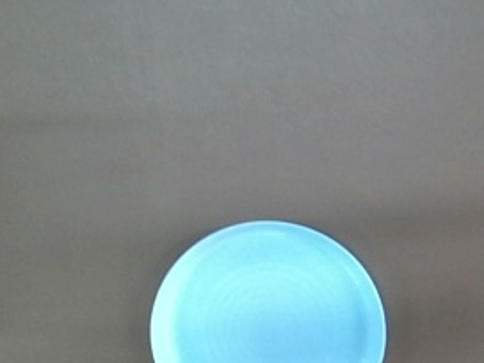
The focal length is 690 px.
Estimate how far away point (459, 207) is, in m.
0.540
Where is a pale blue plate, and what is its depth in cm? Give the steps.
Position in the image: (269, 322)
Opposite edges: (152, 332), (385, 332)
Size in pixels = 385 − 152 = 233 px
Actual size ≈ 18.3 cm
Depth = focal length × actual size / size in pixels = 690 × 18.3 / 233 = 54.2 cm
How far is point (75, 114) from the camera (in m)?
0.515
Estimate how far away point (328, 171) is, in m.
0.532
